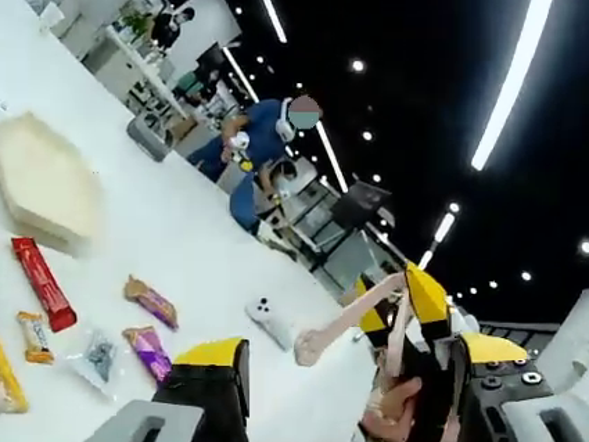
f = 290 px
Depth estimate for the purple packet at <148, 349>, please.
25.9 cm.

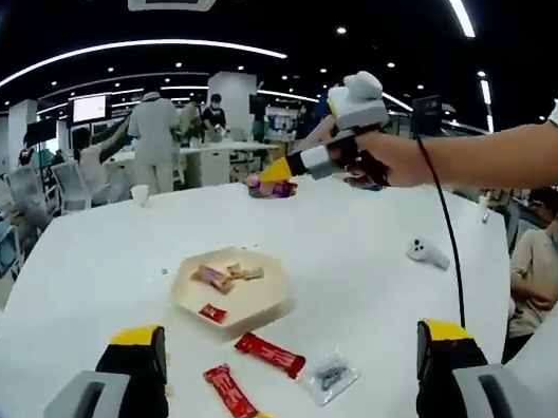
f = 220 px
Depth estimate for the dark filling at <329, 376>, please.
22.0 cm.

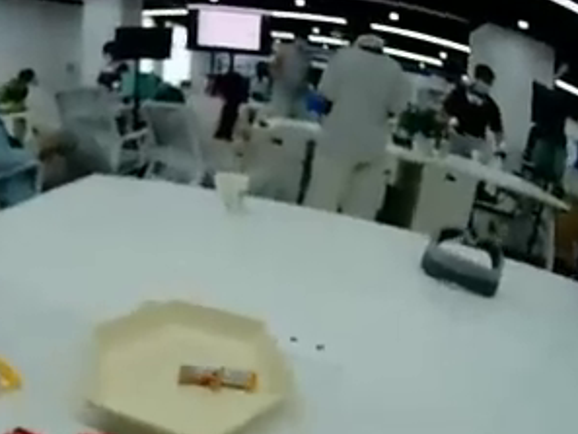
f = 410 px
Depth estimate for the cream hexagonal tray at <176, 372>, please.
39.3 cm.

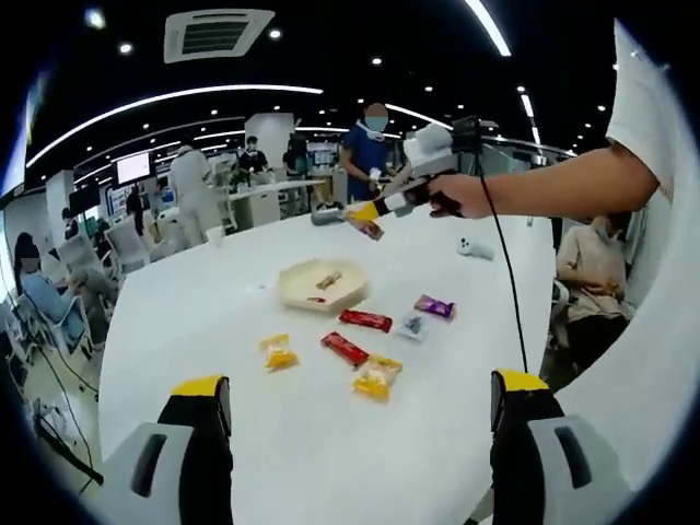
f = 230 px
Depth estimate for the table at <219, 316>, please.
43.6 cm.

